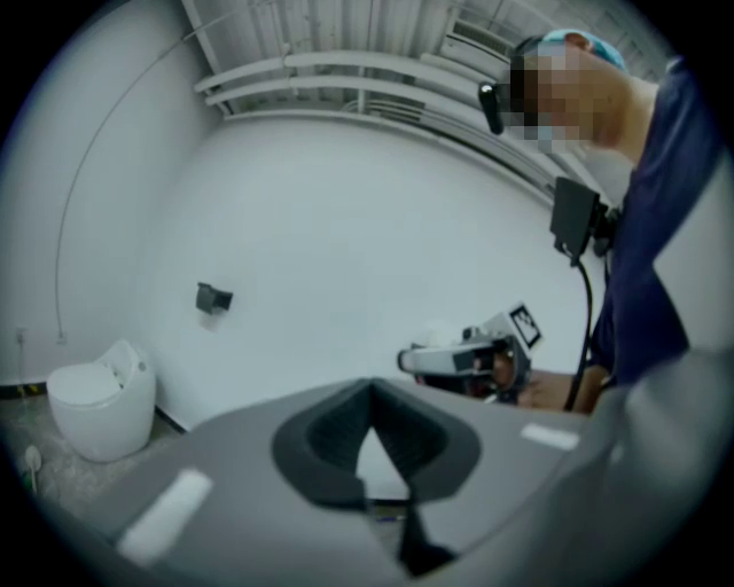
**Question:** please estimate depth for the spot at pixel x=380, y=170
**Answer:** The camera is 935 millimetres from the spot at pixel x=380, y=170.

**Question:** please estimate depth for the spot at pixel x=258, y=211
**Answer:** The camera is 839 millimetres from the spot at pixel x=258, y=211.

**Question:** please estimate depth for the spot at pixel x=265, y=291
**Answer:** The camera is 788 millimetres from the spot at pixel x=265, y=291.

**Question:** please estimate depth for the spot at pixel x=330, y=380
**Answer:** The camera is 760 millimetres from the spot at pixel x=330, y=380.

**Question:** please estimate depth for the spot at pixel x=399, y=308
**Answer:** The camera is 824 millimetres from the spot at pixel x=399, y=308.

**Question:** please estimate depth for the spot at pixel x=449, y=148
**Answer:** The camera is 989 millimetres from the spot at pixel x=449, y=148.

